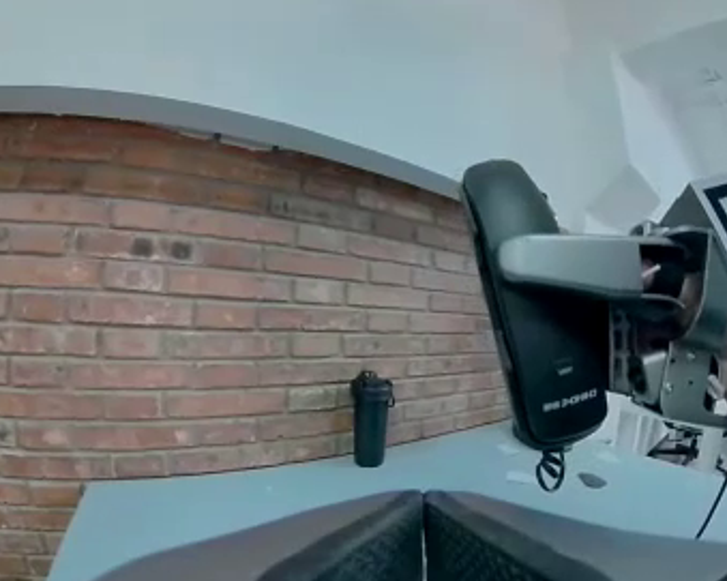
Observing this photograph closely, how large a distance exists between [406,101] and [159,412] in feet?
2.675

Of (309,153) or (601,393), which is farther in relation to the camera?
(309,153)

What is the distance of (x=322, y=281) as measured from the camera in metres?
0.725

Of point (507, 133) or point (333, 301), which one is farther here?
point (507, 133)

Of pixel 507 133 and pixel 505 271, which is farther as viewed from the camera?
pixel 507 133

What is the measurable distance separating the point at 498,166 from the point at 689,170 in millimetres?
3699

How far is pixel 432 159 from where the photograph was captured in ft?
2.293

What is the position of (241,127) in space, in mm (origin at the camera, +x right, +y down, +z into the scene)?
(-233, -305, 577)

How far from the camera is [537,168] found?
34.42 inches

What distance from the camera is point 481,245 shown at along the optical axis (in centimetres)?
18.2

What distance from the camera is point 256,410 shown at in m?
0.643

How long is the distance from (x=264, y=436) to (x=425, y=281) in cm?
54.6

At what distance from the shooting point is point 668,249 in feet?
0.390

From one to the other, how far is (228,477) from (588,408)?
0.677 metres

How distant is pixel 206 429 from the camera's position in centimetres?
59.5

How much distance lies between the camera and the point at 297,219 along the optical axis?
2.313 feet

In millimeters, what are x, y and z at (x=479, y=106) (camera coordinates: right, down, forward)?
(290, -498, 770)
